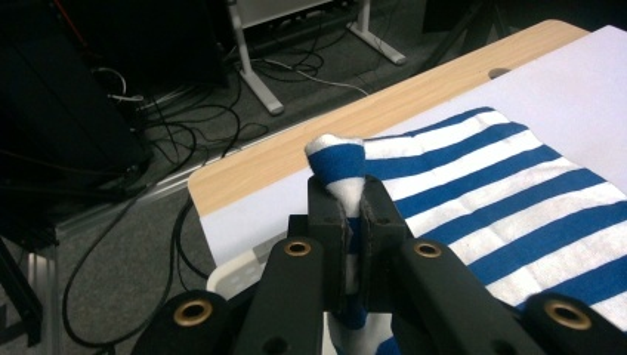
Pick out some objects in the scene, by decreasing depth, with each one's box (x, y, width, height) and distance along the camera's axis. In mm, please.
black cable: [356, 0, 45, 86], 1903 mm
white metal stand: [349, 0, 58, 65], 1806 mm
white metal stand: [229, 1, 55, 114], 1618 mm
white cable: [136, 86, 58, 25], 1614 mm
black cable: [158, 86, 55, 29], 1612 mm
black cable: [173, 195, 36, 85], 1208 mm

